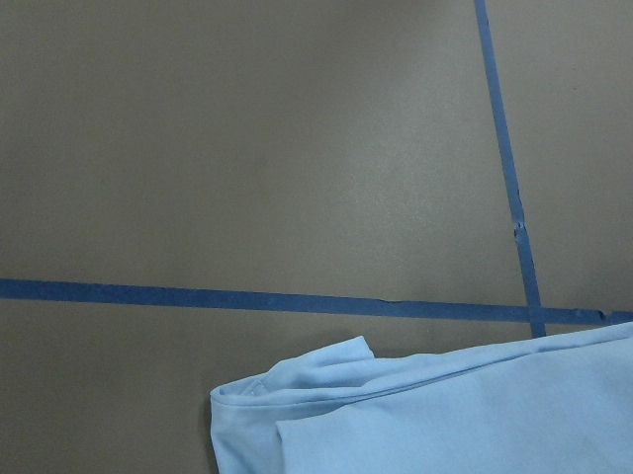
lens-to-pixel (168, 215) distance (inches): 10
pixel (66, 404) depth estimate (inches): 9
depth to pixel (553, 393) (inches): 10
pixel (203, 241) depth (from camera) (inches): 10
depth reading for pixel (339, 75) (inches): 13
